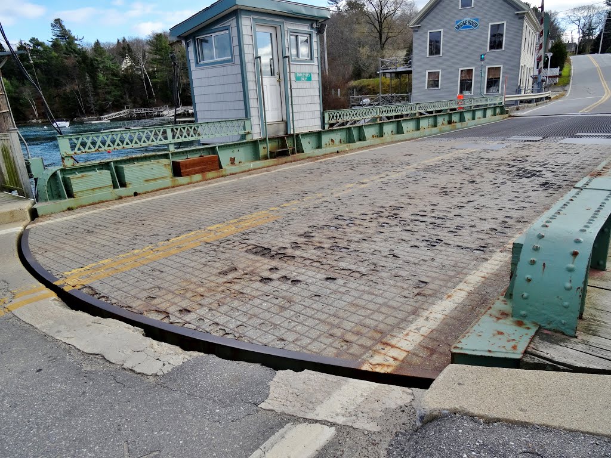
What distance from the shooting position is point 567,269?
8.34 feet

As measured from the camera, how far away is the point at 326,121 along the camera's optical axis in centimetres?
1536

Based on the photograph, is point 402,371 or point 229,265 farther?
point 229,265

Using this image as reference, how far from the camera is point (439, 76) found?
3753cm

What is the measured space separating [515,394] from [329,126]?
1505cm

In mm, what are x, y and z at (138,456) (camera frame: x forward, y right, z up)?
(2213, -865, -1180)

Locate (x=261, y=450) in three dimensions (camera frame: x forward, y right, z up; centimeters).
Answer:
(219, -23, -114)

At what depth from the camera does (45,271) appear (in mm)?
5051

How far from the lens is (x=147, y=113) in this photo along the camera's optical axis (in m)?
71.7

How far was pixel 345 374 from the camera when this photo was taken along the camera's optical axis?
2924 millimetres

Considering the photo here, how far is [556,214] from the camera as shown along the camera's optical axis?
292 centimetres

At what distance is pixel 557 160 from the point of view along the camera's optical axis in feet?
34.9

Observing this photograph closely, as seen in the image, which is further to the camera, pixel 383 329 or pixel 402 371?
pixel 383 329

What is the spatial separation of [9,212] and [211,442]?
6898 millimetres

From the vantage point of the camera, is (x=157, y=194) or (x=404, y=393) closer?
(x=404, y=393)

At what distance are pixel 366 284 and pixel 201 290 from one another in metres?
1.65

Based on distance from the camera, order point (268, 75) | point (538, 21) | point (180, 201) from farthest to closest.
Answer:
point (538, 21)
point (268, 75)
point (180, 201)

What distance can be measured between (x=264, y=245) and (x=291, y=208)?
195cm

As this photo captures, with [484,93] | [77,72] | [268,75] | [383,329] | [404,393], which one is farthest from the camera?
[77,72]

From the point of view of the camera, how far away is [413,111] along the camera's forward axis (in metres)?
19.2

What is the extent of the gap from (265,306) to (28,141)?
3786 centimetres

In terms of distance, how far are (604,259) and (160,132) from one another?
9156 millimetres

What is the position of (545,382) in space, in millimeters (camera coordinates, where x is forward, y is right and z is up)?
(2256, 1270, -812)
